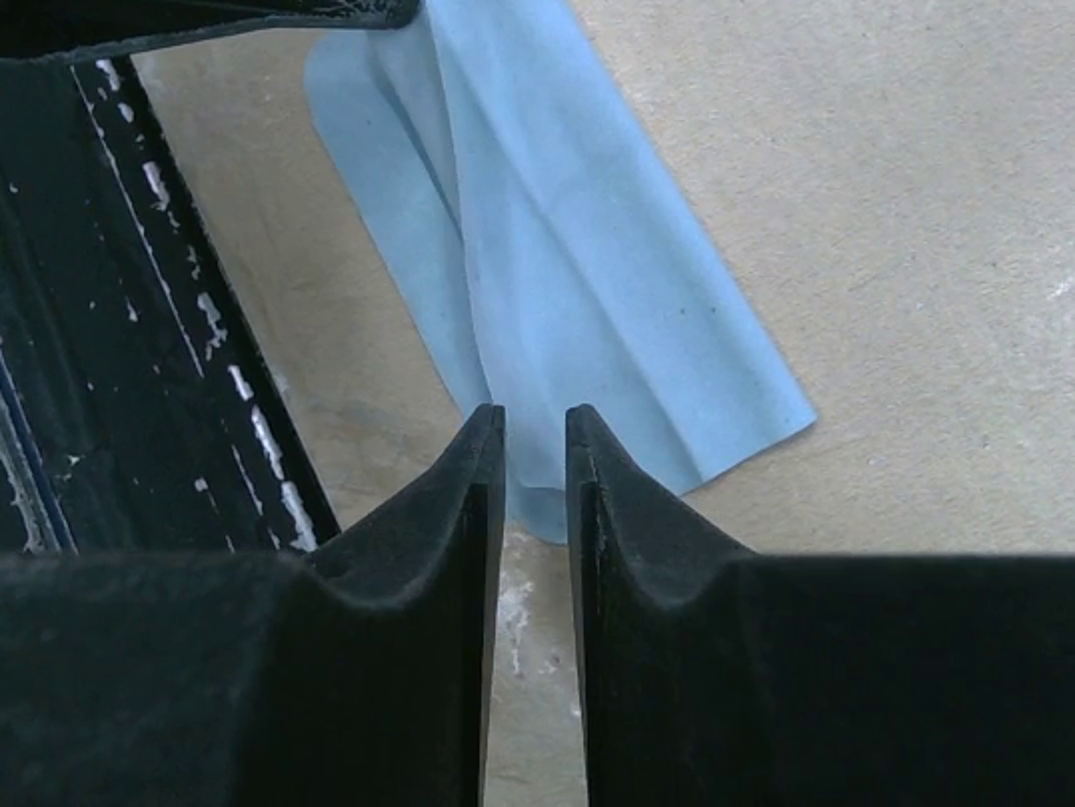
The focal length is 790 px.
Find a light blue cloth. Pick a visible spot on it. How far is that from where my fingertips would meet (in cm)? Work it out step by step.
Where the fingertips would meet: pixel (534, 421), depth ≈ 15.0 cm
Light blue cloth: pixel (556, 268), depth ≈ 17.7 cm
Forward = object depth − fingertip depth = 17.7 − 15.0 = 2.7 cm
Right of the fingertips ≈ 0.5 cm
Down from the fingertips ≈ -3.1 cm
Straight-line distance = √(forward² + right² + down²) = √(2.7² + 0.5² + (-3.1)²) = 4.1 cm
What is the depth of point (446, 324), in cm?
18.2
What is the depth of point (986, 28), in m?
0.16
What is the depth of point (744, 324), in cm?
16.7
